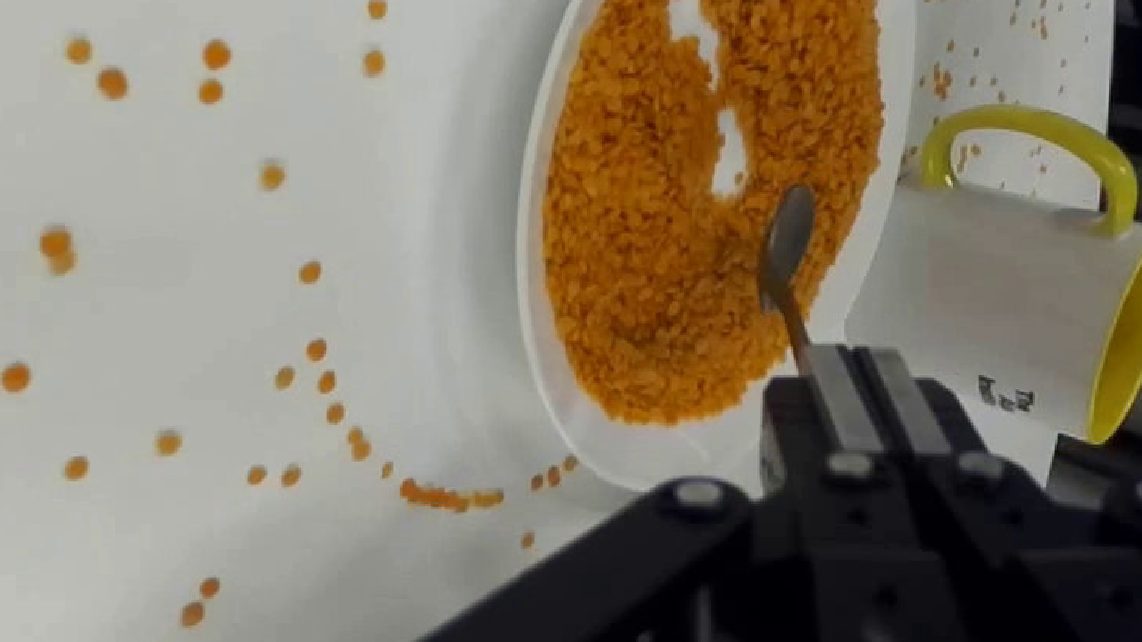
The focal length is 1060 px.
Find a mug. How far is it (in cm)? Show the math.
Pixel: (1015, 293)
Edge pixels: (978, 399), (1078, 122)
Size in pixels = √((1078 - 978)² + (399 - 122)²) = 294 px
True size ≈ 10.4 cm
Distance from the camera = focal length × true size / size in pixels = 1060 × 10.4 / 294 = 37.5 cm
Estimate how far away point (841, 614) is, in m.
0.09
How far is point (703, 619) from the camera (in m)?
0.11
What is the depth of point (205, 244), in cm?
18.6
